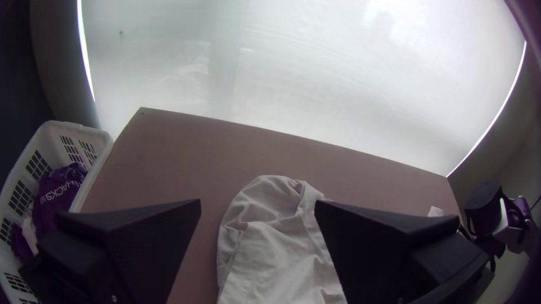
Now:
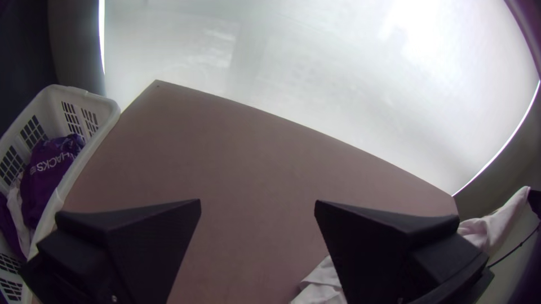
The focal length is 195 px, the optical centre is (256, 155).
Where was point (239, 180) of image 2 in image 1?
[219, 191]
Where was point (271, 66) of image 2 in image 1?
[245, 80]
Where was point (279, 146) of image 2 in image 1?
[255, 155]
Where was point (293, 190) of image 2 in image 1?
[269, 195]
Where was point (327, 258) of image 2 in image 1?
[305, 253]
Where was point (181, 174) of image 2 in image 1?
[170, 191]
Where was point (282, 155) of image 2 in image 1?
[258, 163]
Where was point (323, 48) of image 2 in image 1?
[290, 56]
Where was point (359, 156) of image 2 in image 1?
[338, 154]
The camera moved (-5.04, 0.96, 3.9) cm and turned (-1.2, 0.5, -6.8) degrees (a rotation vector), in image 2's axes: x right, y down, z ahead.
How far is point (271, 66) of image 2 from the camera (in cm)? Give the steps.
In image 1: (245, 80)
Lens distortion: too large to triangulate
Depth by eye ~ 46.7 cm
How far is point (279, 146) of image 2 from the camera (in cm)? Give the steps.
In image 1: (255, 155)
Lens distortion: small
Corrected for the turn = (255, 155) rotated by (1.2, -0.5, 6.8) degrees = (254, 151)
Parallax in x = 254 - 279 = -25 px
Pixels from centre = 254 - 256 = -2 px
Depth = (focal length * move right - pixels from centre * move ahead) / parallax = (195 * (-5.04) - (-2) * 3.9) / (-25) = (-982.8 - (-7.8)) / (-25) = -975 / (-25) = 39.0 cm
